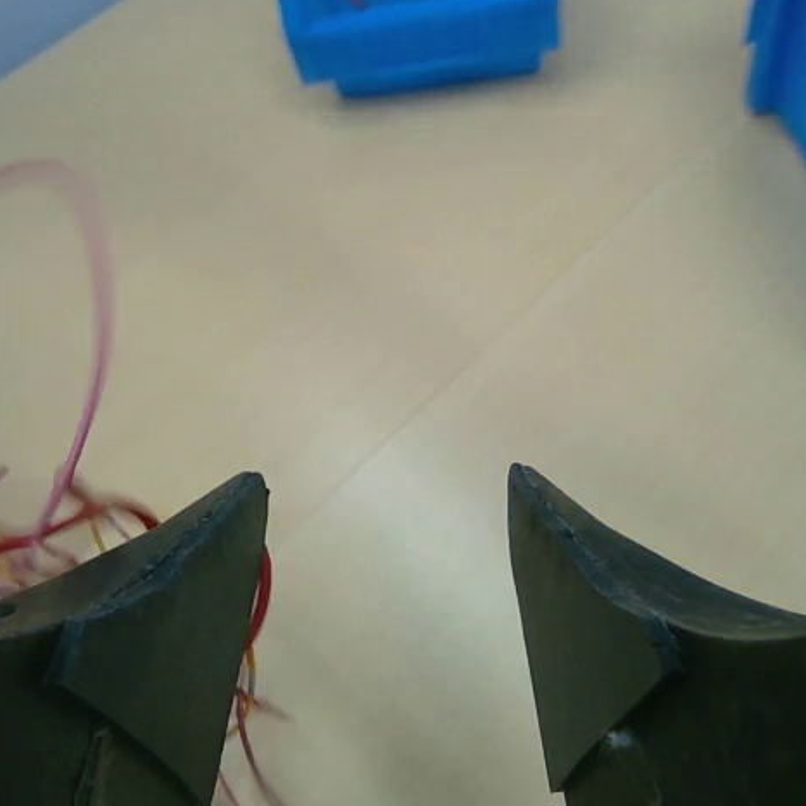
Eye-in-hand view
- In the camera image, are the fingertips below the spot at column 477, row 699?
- No.
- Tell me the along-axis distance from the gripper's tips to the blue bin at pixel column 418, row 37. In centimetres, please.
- Around 31.3 cm to go.
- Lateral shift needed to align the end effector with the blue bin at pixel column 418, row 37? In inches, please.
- Something like 0.5 in to the right.
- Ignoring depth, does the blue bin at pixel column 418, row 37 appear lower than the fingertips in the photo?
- No.
